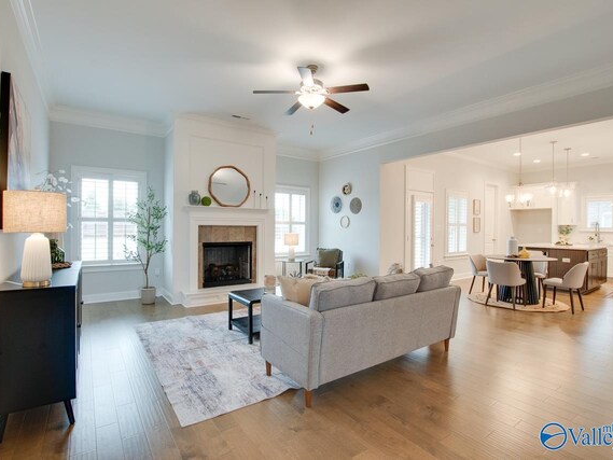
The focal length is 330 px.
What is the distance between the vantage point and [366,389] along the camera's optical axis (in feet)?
9.15

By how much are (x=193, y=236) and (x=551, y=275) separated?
24.7 ft

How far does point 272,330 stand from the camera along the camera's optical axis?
2.87m

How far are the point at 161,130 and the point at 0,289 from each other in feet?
15.0

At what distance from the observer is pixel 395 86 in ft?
14.2

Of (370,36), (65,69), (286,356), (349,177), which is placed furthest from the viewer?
(349,177)

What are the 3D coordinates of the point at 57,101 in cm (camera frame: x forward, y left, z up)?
(488, 376, 194)

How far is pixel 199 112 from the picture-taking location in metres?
5.34

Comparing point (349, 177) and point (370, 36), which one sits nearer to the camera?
point (370, 36)

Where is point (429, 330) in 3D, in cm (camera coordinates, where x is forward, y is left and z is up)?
(334, -123, -101)

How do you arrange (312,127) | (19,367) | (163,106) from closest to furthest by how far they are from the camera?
1. (19,367)
2. (163,106)
3. (312,127)

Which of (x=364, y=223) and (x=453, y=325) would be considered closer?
(x=453, y=325)

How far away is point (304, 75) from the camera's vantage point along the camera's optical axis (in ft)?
11.1

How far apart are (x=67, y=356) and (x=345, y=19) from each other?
11.2ft

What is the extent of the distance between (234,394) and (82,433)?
3.38 feet

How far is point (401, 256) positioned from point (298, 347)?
16.7ft

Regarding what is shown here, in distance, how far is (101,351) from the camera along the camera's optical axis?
346 cm

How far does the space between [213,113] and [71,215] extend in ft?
9.43

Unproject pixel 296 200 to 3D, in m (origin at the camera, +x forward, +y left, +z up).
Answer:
(7.92, 0.24, 0.70)

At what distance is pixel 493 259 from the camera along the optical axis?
20.6 feet

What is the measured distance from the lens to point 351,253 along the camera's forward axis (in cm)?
732

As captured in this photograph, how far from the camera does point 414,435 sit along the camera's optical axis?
2.16 meters
